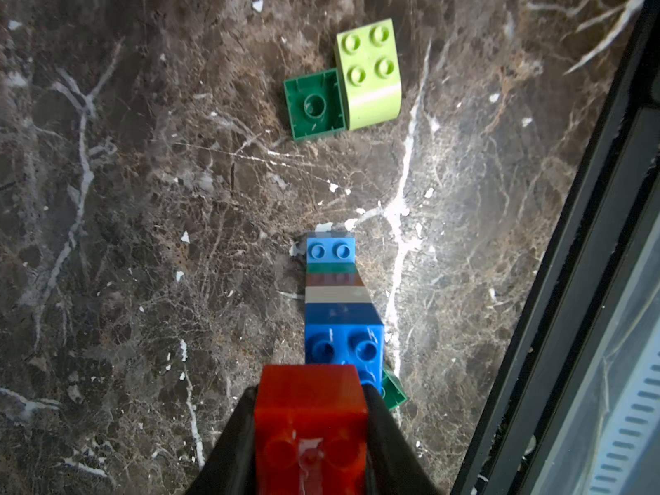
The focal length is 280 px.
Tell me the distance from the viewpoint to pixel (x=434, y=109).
187 millimetres
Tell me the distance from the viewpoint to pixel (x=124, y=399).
219 millimetres
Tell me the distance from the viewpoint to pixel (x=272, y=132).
182 millimetres
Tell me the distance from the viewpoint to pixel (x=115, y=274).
196 millimetres
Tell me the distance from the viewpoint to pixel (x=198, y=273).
200 millimetres
